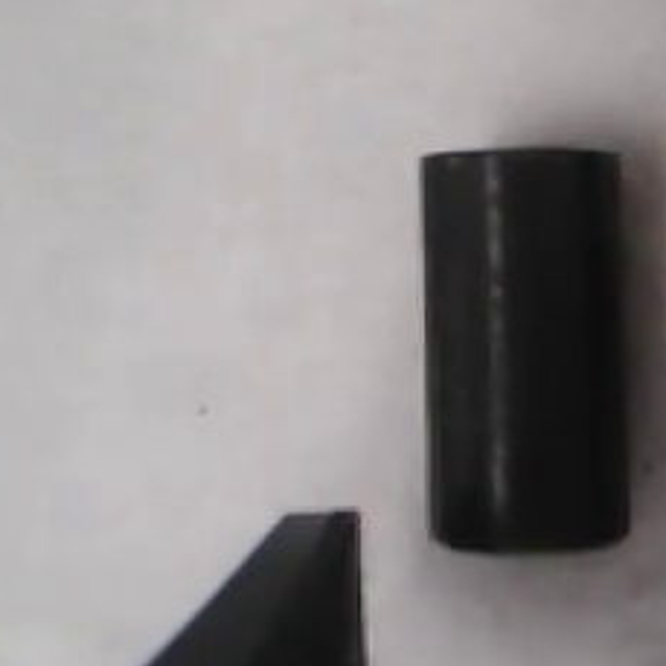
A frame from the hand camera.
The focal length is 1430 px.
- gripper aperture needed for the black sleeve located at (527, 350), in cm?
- The black sleeve located at (527, 350): about 1.7 cm.
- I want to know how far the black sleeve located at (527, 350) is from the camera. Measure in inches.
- Close to 4.6 in.
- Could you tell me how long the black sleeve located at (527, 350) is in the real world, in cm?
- I make the black sleeve located at (527, 350) about 3.3 cm.
